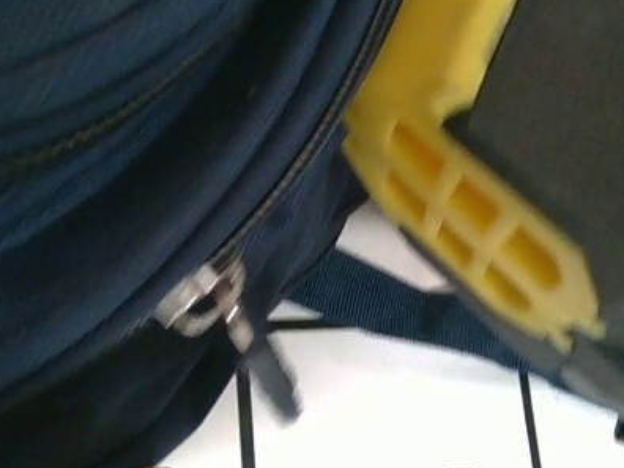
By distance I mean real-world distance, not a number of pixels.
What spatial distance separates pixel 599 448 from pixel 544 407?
0.027 metres

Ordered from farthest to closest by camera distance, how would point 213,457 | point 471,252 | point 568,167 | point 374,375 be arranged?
1. point 374,375
2. point 213,457
3. point 471,252
4. point 568,167

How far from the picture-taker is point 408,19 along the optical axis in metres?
0.097

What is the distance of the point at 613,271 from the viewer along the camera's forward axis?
7.8 cm

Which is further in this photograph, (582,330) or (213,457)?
(213,457)

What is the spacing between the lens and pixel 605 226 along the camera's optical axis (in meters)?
0.076

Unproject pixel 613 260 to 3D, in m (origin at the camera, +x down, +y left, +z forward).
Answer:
(0.003, -0.037, 0.077)

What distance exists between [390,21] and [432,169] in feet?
0.076

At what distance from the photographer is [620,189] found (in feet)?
0.252

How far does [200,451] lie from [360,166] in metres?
0.094

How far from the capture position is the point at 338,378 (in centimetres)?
18.6

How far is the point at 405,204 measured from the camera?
0.114 metres

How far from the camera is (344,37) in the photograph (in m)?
0.088

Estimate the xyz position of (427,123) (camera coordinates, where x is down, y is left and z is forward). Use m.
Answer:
(-0.015, -0.016, 0.087)

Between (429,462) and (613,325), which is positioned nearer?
(613,325)

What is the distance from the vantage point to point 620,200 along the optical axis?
0.076 metres

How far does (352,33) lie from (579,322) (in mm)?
54

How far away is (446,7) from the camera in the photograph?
92mm

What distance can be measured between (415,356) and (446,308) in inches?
0.74

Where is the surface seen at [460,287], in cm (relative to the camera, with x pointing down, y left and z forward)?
(1.0, -2.9, 12.0)

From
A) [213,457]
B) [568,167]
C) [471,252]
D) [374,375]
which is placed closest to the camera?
[568,167]

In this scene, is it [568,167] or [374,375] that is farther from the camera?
[374,375]
